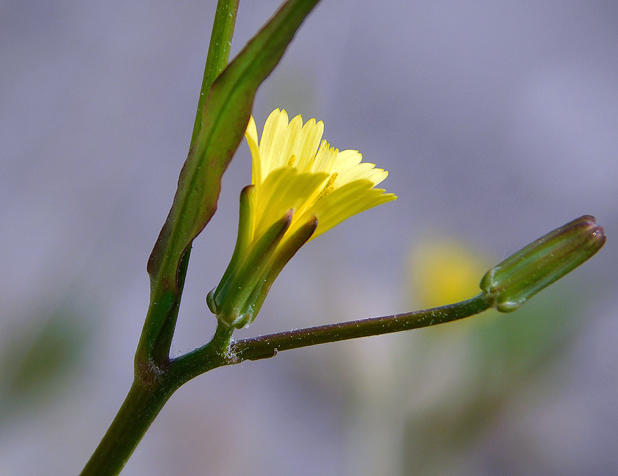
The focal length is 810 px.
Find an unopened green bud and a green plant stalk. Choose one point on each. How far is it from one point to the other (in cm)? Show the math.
Unopened green bud: at (542, 263), depth ≈ 5.1 cm
Green plant stalk: at (328, 334), depth ≈ 4.8 cm
Offset across the image ≈ 1.4 cm
Depth offset = 5.1 - 4.8 = 0.3 cm
Distance = sqrt(offset across the image^2 + depth offset^2) = sqrt(1.4^2 + 0.3^2) = 1.4 cm
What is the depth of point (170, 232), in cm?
4.8
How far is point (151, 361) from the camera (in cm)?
4.8
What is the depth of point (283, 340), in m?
0.048
